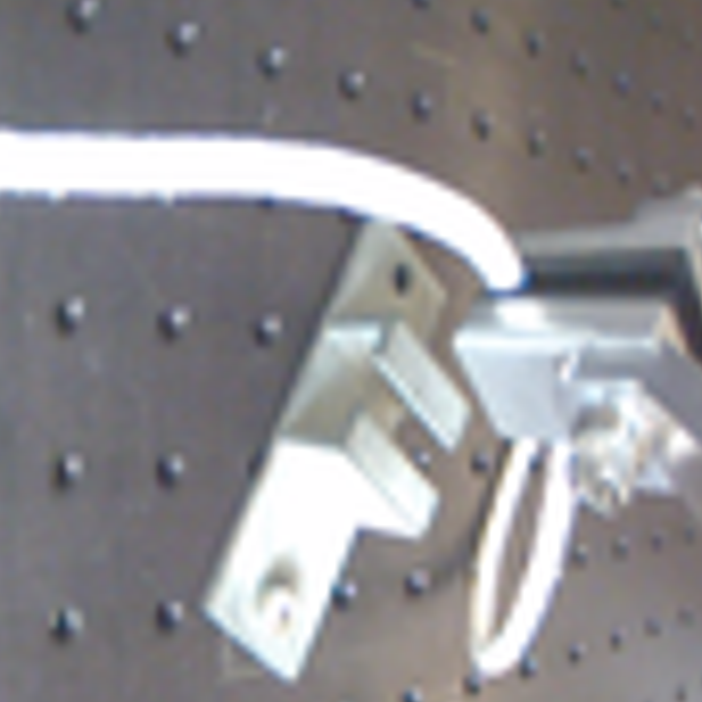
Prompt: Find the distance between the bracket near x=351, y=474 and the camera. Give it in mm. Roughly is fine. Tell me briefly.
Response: Looks like 193 mm.

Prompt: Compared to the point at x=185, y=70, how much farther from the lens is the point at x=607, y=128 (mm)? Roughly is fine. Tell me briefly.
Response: Close to 102 mm.

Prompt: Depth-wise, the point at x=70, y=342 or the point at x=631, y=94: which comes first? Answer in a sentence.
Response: That's the point at x=70, y=342.

